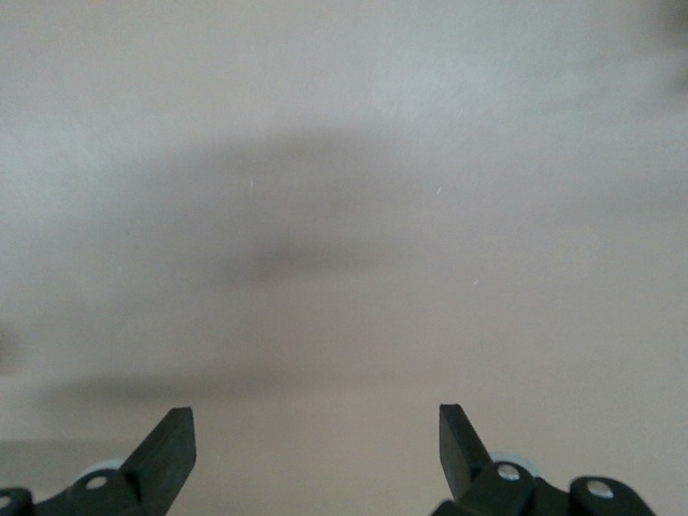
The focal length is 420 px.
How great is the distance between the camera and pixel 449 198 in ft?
1.437

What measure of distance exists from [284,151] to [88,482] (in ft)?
1.205

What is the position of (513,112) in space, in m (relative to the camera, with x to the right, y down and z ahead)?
(0.164, -0.145, 0.408)

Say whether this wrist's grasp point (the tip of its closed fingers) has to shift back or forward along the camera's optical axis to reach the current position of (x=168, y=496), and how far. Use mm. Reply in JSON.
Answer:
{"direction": "back", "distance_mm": 37}

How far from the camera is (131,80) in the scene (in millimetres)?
412

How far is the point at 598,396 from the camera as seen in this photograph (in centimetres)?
50.9

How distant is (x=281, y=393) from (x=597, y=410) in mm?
397

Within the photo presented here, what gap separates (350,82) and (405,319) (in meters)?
0.265

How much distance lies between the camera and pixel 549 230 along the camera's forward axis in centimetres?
44.5

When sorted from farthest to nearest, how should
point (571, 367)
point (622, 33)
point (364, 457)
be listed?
point (364, 457) > point (571, 367) > point (622, 33)

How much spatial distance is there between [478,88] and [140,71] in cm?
33.4

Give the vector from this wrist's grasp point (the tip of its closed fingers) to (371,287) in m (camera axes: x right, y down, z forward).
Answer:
(0.039, -0.028, 0.311)

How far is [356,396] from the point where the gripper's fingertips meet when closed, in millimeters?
377

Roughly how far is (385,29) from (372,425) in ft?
1.494

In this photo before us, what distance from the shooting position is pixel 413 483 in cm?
56.6

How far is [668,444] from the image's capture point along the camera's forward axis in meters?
0.527

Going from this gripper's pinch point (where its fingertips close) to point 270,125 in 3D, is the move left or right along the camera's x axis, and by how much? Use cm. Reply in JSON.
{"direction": "left", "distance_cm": 6.7}

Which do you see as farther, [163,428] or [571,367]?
[571,367]

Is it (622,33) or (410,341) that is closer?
(622,33)

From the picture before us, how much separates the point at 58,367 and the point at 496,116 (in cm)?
59.9

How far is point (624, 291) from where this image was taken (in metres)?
0.464

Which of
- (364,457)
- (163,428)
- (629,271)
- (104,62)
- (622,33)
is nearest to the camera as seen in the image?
(163,428)

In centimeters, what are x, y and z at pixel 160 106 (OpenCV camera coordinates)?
(-18.9, -15.5, 42.0)

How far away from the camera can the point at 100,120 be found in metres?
0.427

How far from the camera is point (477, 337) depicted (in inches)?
19.28

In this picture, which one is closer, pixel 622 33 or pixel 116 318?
pixel 622 33

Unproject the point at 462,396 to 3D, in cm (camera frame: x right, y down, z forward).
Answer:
(14.5, 17.0, 51.7)
